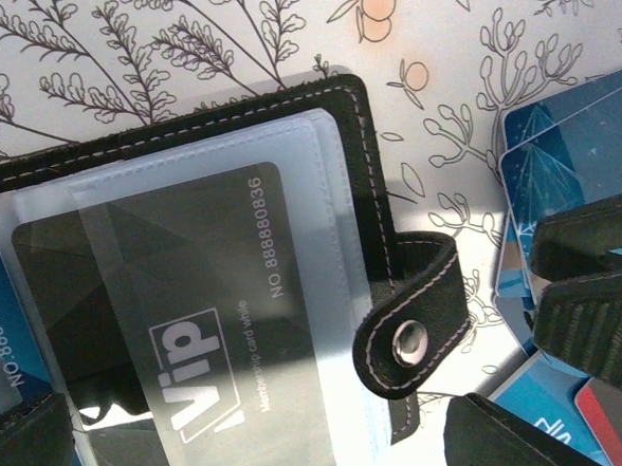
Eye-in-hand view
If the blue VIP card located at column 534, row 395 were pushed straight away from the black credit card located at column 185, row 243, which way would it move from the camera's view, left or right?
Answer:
right
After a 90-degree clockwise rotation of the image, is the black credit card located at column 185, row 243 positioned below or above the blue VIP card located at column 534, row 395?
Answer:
above
